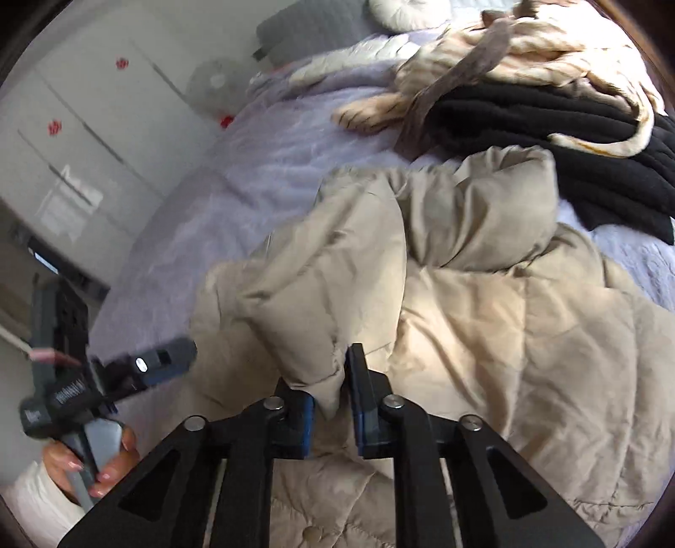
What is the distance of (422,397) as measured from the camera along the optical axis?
12.7 centimetres

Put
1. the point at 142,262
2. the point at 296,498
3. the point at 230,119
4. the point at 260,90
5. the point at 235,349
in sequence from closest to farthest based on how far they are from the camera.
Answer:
the point at 296,498
the point at 235,349
the point at 142,262
the point at 260,90
the point at 230,119

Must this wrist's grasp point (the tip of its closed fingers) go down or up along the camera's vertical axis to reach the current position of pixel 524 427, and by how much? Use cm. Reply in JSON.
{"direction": "down", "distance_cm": 3.8}

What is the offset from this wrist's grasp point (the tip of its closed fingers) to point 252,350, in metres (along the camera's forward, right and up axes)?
(0.100, -0.074, -0.025)

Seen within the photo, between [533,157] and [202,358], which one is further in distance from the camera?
[202,358]

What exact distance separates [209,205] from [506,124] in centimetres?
64.7

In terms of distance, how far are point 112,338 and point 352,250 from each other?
0.834 m

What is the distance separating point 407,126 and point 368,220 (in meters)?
0.230

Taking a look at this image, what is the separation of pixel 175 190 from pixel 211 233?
66.2 cm

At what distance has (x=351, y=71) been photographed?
0.567 metres

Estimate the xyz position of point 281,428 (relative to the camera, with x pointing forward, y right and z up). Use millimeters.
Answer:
(69, -15, -44)

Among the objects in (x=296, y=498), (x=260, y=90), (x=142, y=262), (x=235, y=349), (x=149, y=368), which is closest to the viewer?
(x=149, y=368)

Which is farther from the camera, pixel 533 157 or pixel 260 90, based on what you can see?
pixel 260 90

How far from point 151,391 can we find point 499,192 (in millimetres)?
531

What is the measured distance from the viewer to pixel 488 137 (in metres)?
0.204

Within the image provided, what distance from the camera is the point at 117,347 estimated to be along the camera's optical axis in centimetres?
51.9

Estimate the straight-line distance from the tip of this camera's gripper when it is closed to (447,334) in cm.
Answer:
6.9

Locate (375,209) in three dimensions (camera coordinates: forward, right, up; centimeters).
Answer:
(15.0, 2.7, 4.6)

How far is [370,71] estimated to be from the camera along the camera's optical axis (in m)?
0.513

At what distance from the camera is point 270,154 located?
22.29 inches

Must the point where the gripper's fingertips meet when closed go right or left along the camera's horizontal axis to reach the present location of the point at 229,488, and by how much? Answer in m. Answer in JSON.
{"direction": "left", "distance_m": 0.024}

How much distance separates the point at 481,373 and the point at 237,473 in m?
0.126

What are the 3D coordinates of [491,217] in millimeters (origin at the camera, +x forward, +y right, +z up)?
(141, 106, 45)

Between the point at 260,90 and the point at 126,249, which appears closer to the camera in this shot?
the point at 260,90

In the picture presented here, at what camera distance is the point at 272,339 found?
0.092 m

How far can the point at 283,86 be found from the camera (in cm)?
91.6

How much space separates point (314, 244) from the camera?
13.0 cm
